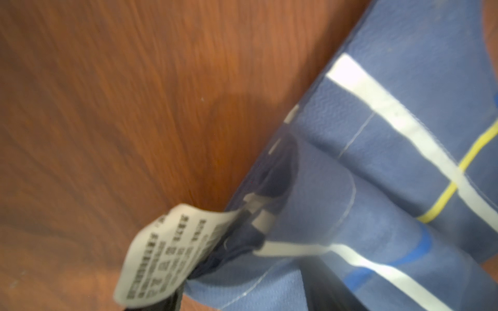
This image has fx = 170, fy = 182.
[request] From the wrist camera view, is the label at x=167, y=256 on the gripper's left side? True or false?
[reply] true
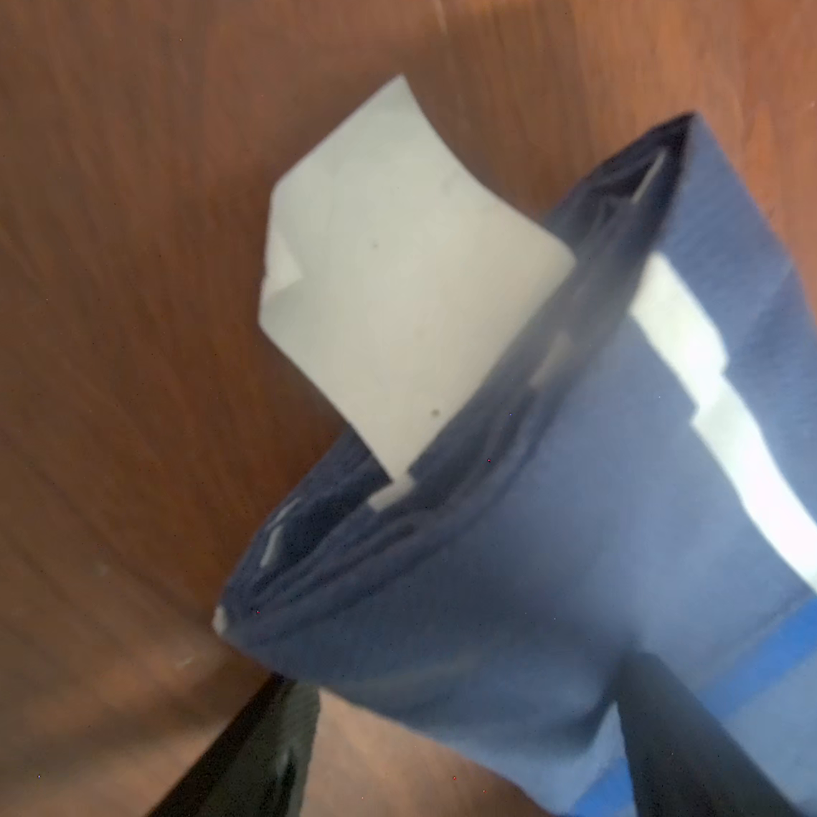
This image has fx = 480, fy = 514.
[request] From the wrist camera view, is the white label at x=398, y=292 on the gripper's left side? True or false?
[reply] true
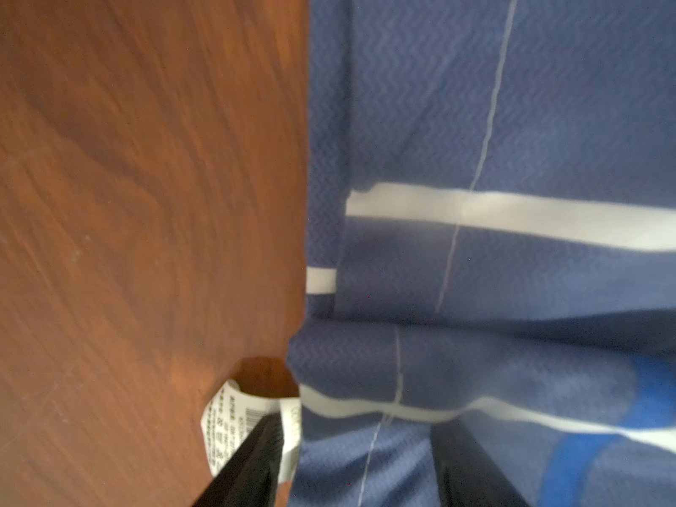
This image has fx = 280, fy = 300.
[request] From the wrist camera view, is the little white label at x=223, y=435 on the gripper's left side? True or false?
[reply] true
